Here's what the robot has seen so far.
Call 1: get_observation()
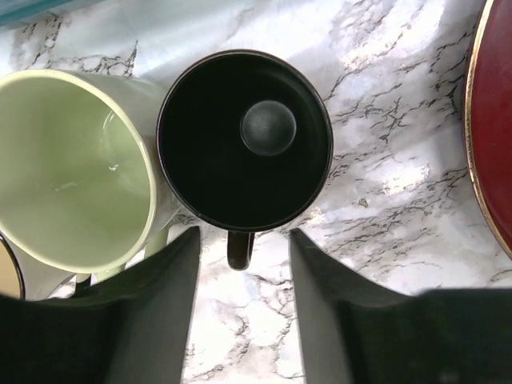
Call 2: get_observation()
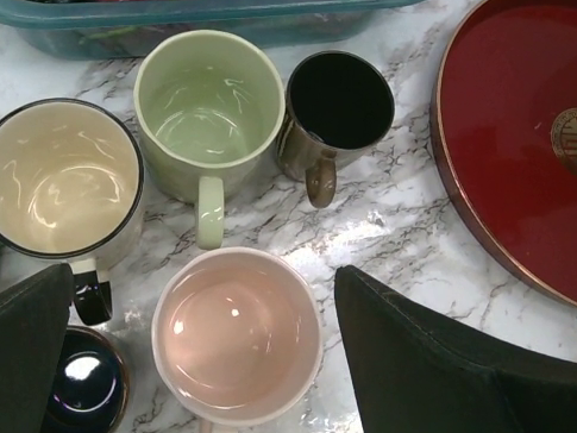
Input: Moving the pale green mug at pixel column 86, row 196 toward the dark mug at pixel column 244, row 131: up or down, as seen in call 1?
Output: Up
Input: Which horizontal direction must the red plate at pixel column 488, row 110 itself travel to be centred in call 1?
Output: Left
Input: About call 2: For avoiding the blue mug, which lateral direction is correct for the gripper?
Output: Right
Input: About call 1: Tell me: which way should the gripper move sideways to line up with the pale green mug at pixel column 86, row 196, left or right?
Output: Left
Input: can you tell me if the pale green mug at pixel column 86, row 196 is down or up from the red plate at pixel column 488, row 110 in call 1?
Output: Down
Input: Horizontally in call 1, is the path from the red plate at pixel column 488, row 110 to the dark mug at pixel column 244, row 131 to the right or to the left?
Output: Left
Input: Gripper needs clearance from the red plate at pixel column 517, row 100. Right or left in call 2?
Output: Left
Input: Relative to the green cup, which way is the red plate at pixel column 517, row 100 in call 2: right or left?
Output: Right
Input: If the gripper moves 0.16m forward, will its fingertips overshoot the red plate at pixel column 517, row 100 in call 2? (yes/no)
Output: No
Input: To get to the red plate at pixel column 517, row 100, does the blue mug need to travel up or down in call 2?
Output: Up
